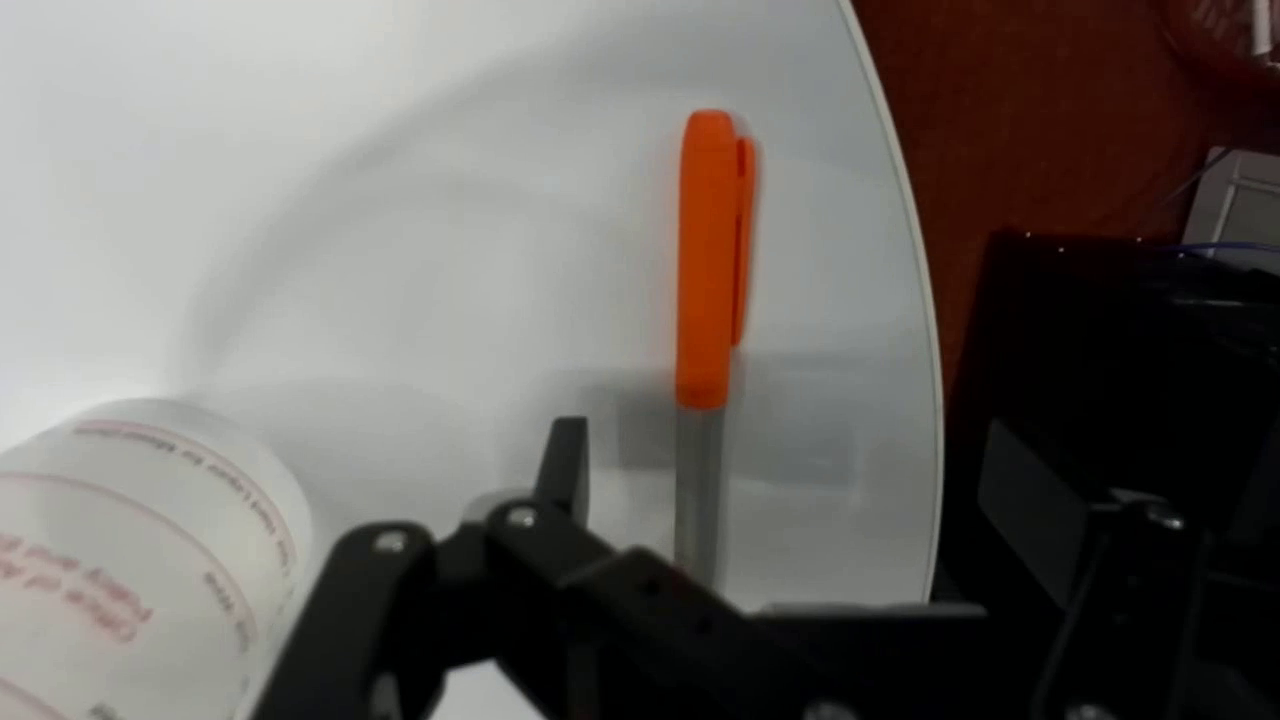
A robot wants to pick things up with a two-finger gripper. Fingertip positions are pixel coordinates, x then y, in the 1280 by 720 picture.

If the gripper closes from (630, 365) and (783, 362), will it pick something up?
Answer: Yes

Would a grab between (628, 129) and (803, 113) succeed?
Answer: No

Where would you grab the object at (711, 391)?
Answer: [[629, 371], [784, 369]]

